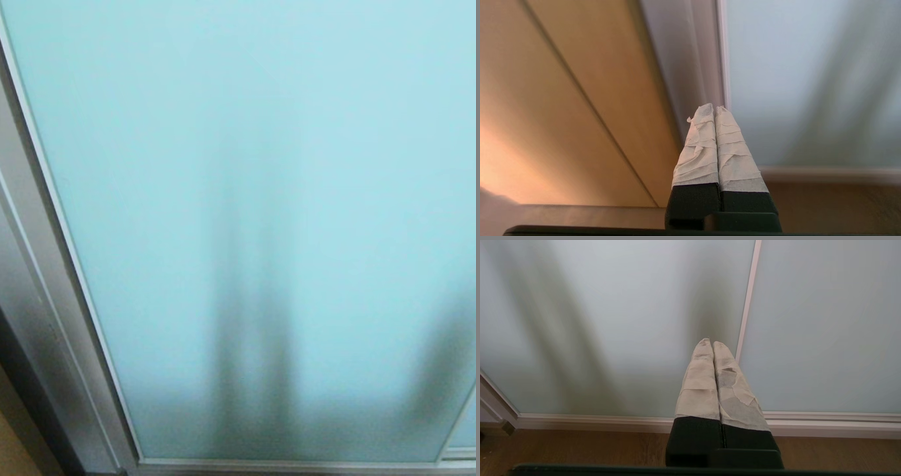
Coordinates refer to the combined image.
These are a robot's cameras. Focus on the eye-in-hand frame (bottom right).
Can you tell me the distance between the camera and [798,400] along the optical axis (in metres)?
0.733

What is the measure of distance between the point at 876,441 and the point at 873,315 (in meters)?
0.614

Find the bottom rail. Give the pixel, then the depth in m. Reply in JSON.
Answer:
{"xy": [594, 422], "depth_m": 0.828}

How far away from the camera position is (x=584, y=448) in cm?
82.5

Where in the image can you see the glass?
[611, 321]

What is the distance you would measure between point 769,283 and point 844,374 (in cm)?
40.2

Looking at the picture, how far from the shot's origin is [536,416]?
0.818 meters

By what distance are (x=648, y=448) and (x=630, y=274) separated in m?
0.654

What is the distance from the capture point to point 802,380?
668 millimetres

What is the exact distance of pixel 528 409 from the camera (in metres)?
0.812

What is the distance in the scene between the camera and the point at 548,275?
0.483m

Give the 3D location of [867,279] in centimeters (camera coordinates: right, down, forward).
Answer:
(39.3, -17.7, 46.6)

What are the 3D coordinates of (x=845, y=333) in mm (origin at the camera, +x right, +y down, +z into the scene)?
(405, -68, 552)

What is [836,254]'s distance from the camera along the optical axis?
43.7cm

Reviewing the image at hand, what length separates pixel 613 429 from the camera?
87.3cm

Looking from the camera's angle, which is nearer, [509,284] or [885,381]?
[509,284]

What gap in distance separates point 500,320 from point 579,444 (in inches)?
20.78

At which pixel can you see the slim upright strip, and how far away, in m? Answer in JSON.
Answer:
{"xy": [748, 298], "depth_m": 0.503}
